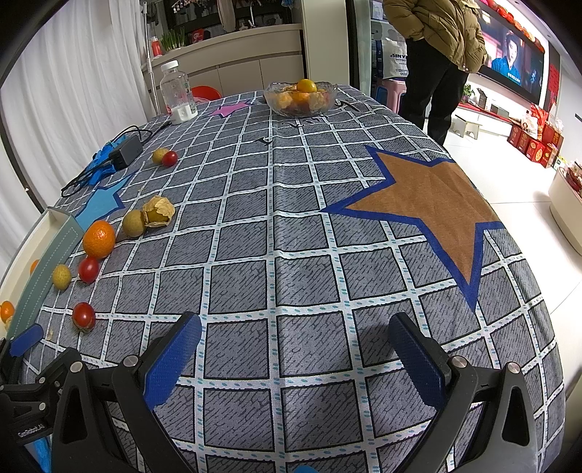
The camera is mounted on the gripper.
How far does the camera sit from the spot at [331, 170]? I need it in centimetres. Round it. Roughly 21 cm.
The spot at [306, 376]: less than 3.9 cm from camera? Nope.
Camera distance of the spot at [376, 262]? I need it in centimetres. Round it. Roughly 14 cm.
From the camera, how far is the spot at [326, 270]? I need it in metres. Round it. Roughly 0.14 m.
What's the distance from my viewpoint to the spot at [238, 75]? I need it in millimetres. Roughly 1222 mm.
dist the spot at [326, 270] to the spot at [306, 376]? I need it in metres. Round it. Roughly 0.06 m.
